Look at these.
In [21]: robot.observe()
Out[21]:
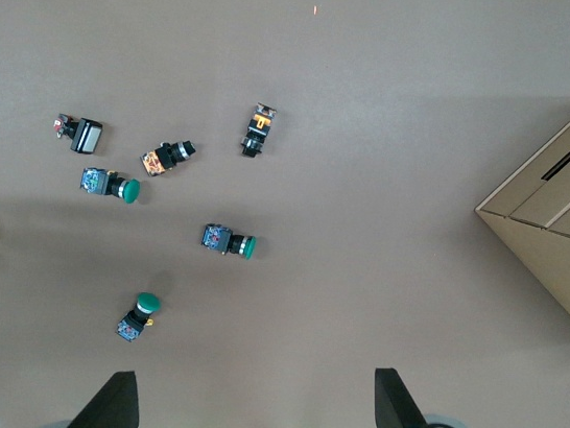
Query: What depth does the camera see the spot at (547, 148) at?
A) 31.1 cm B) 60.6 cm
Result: B
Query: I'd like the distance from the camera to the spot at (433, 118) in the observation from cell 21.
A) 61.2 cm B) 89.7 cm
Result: A
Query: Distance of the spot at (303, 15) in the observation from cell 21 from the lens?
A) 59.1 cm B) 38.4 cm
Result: A
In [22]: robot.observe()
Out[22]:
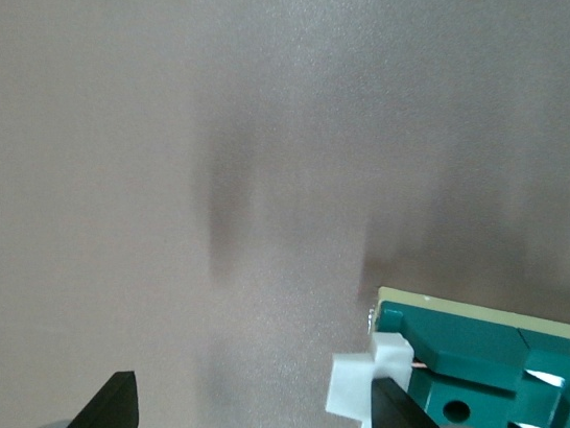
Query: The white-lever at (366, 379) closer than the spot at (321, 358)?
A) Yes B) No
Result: A
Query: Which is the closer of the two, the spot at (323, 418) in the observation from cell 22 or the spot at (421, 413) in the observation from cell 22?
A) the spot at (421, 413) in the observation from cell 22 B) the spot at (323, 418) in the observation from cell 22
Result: A
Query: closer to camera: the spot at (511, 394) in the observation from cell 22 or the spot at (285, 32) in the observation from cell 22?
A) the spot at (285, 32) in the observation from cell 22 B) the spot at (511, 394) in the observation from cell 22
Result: B
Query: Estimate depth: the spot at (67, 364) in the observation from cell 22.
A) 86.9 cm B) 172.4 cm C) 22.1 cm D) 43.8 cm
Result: C
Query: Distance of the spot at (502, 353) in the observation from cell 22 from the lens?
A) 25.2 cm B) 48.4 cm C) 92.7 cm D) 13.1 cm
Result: D
